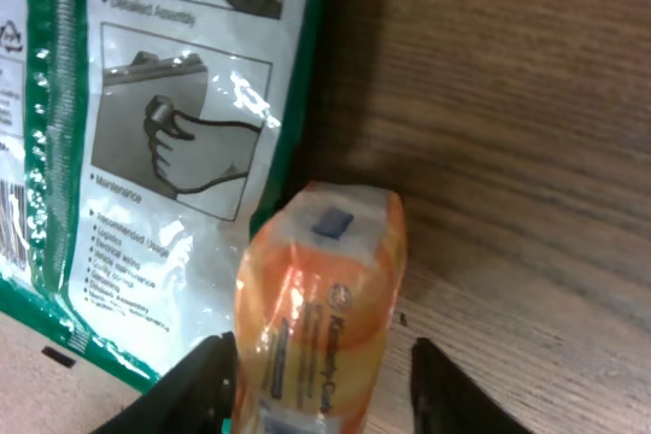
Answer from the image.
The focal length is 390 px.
displacement to the package located at 324,257, fingertip origin, gripper axes
a: right: 3 millimetres; down: 33 millimetres; back: 8 millimetres b: right: 3 millimetres; up: 33 millimetres; back: 8 millimetres
-> b: right: 3 millimetres; up: 33 millimetres; back: 8 millimetres
Compute the lateral displacement of the green packet from the center of the fingertips.
a: right: 48 millimetres b: left: 48 millimetres
-> b: left: 48 millimetres
How much approach distance remains between the fingertips and the green packet?
a: 57 millimetres b: 34 millimetres
-> b: 34 millimetres
State the up/down offset of the green packet from the gripper's pointing line in the gripper's own frame.
a: down: 57 millimetres b: up: 57 millimetres
-> b: up: 57 millimetres
